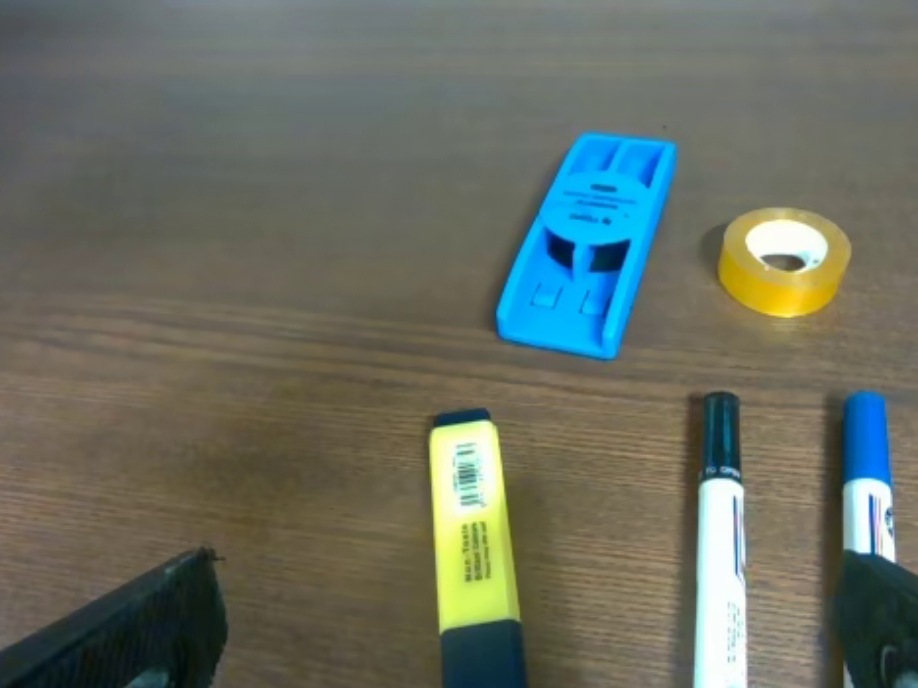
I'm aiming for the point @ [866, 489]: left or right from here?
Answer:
Right
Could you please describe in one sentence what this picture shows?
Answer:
A brown wood-grain surface holds a blue plastic object, a roll of yellowish tape, a yellow and dark box, and two white-bodied markers, with dark gripper fingers at the lower corners.
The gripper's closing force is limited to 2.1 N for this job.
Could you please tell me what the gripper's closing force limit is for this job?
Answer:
2.1 N
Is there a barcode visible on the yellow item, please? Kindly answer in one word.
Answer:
Yes
